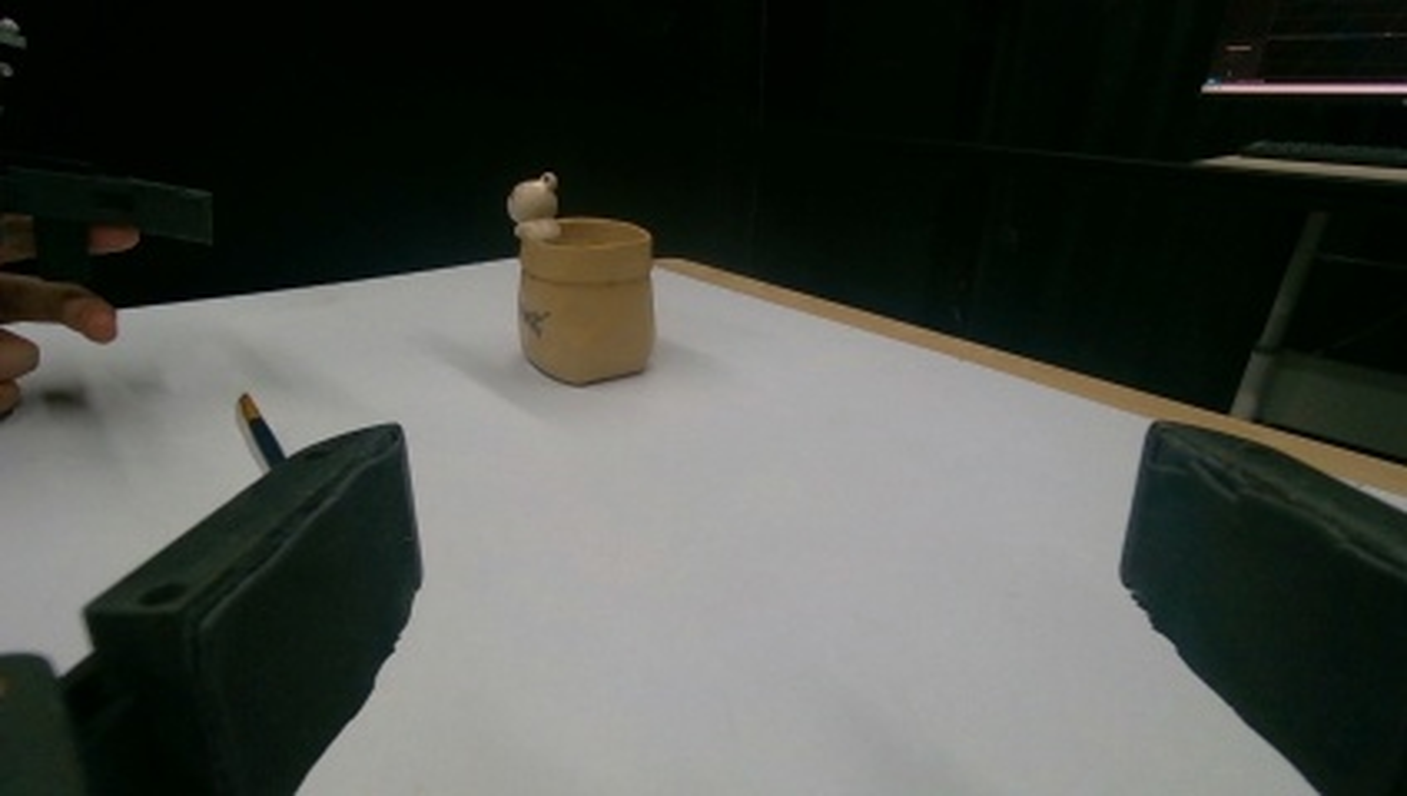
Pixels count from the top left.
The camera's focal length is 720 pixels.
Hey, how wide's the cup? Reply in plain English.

Around 73 millimeters, I'd say.

